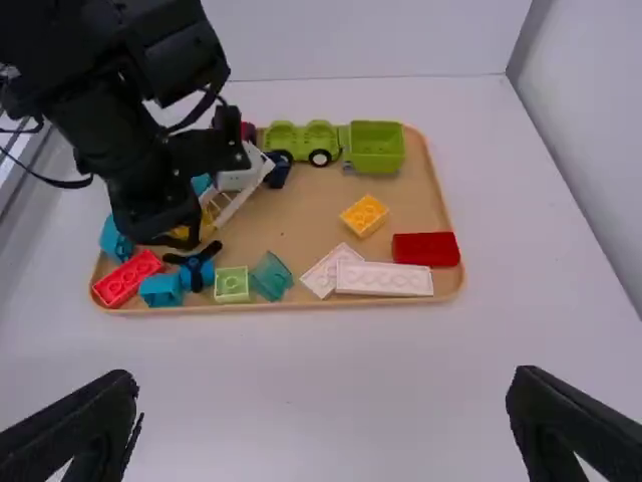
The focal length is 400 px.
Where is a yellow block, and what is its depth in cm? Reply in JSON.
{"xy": [364, 216], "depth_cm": 43.4}
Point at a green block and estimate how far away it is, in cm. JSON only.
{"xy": [231, 283], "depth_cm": 38.4}
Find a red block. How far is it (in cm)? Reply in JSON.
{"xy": [121, 283], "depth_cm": 39.3}
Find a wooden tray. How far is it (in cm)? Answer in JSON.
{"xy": [293, 221], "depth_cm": 45.3}
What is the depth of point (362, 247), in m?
0.43
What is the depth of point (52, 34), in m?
0.21
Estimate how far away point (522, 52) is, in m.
0.62
